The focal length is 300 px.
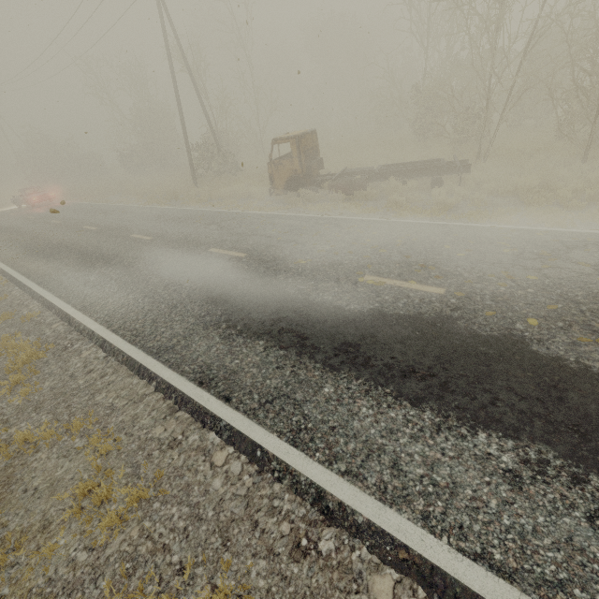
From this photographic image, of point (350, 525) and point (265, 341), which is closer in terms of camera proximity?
point (350, 525)

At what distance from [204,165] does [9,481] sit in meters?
23.4

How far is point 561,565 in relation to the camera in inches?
86.0

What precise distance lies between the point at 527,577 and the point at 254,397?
2.98 m

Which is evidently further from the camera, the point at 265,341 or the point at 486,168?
the point at 486,168

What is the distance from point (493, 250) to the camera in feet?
20.2

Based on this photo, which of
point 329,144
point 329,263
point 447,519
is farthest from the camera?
point 329,144

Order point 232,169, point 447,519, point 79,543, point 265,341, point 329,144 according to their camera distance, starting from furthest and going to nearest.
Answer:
point 329,144
point 232,169
point 265,341
point 79,543
point 447,519

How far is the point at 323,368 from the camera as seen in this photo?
13.6ft

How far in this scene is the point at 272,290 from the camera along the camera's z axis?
20.2ft

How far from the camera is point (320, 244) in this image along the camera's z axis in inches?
309

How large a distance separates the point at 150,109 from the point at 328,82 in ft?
78.5

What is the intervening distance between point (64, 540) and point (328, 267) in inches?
223

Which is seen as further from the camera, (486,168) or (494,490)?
(486,168)

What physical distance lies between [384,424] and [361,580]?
1.34 meters

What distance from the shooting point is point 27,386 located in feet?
17.1

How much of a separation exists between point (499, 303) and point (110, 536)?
225 inches

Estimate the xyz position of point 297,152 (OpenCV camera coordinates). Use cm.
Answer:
(-9, -589, 1197)

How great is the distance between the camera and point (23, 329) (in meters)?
7.09

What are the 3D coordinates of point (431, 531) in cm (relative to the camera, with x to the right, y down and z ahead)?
(110, 193, 249)

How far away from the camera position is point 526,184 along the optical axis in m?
8.61
